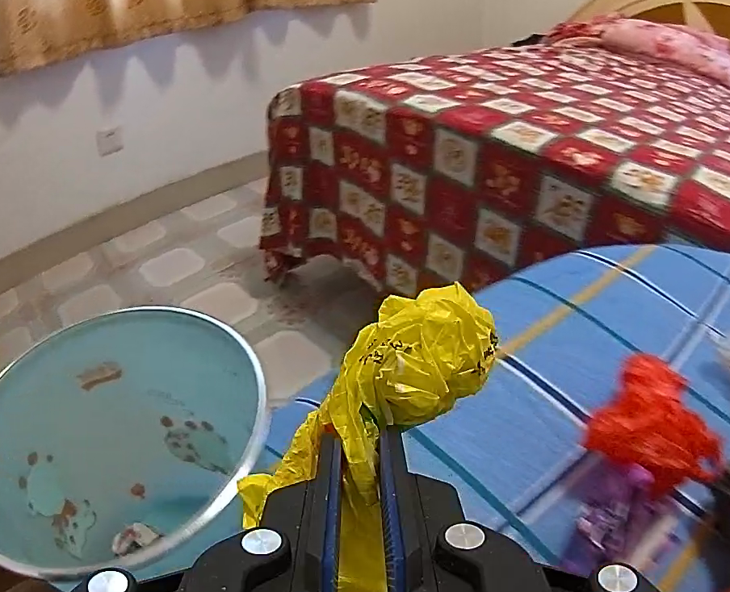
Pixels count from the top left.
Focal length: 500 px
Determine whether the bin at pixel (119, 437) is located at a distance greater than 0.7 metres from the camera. no
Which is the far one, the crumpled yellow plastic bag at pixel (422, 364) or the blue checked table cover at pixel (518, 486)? blue checked table cover
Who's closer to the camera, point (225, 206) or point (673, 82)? point (673, 82)
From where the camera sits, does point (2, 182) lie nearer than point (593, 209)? no
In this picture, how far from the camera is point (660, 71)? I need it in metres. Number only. 1.48
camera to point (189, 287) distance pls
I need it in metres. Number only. 1.39
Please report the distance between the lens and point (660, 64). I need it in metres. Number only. 1.58
